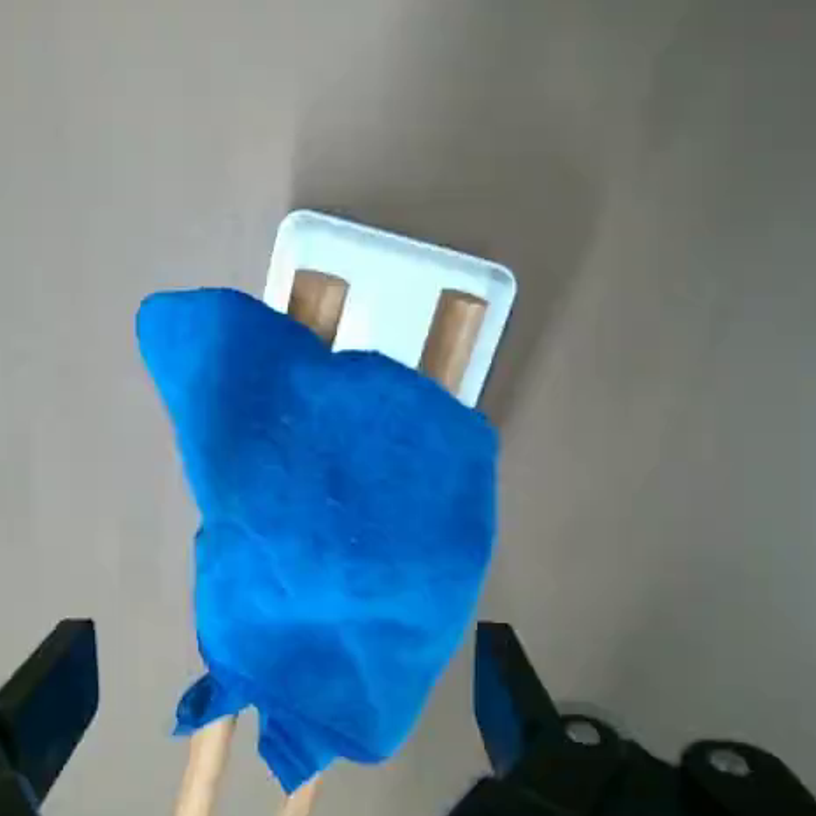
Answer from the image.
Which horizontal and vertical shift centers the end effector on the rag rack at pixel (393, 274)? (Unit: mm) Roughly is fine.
36 mm right / 94 mm up
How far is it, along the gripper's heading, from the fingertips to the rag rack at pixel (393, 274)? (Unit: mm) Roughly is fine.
165 mm
